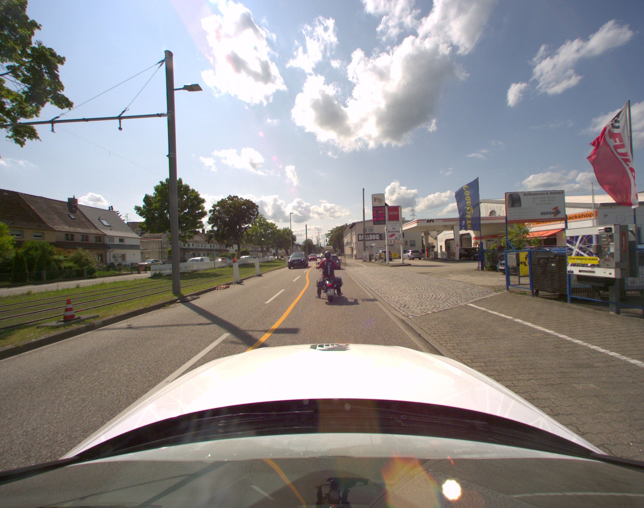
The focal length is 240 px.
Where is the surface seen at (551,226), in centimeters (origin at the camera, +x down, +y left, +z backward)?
(-257, -2261, -2425)

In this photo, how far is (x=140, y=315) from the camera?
7002 mm

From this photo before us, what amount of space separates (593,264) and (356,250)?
44.4 metres

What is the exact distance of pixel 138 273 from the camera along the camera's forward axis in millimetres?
29412

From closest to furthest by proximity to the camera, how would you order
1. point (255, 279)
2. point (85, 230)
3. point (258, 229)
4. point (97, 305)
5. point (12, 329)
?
point (12, 329)
point (97, 305)
point (255, 279)
point (85, 230)
point (258, 229)

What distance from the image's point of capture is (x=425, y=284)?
391 inches

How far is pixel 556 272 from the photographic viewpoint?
20.4ft

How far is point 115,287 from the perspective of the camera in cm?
1411

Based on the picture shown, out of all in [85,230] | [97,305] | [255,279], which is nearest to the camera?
[97,305]

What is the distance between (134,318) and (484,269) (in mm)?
18044

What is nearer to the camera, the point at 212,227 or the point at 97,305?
the point at 97,305

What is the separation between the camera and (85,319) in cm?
594

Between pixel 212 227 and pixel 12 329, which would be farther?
pixel 212 227

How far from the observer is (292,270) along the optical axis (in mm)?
22594

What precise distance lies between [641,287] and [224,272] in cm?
2623

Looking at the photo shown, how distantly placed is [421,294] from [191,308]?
737cm

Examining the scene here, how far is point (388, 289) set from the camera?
30.7 feet

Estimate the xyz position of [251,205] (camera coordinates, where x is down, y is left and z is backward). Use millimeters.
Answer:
(-8461, 13822, -44147)

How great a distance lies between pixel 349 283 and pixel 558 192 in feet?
28.0

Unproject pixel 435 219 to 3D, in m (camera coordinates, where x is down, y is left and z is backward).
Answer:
(-3.76, -12.68, -27.92)

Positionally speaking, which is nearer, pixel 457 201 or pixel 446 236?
pixel 457 201

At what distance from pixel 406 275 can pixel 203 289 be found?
10.6 meters

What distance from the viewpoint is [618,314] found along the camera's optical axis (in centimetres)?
468
